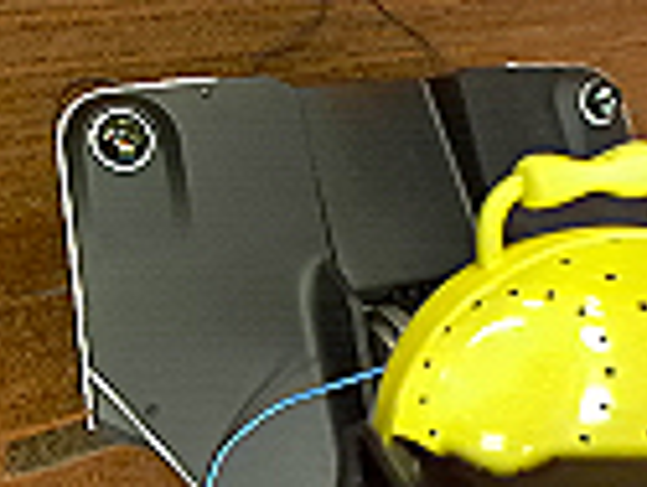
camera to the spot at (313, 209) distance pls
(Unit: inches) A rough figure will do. Roughly 18 inches.
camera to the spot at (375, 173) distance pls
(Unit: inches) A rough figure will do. Roughly 20 inches.
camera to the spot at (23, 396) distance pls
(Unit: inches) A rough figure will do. Roughly 25 inches.
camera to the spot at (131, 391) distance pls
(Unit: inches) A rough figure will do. Roughly 15 inches.
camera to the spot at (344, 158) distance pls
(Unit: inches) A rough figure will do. Roughly 20 inches.
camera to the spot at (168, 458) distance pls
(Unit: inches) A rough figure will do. Roughly 15 inches.
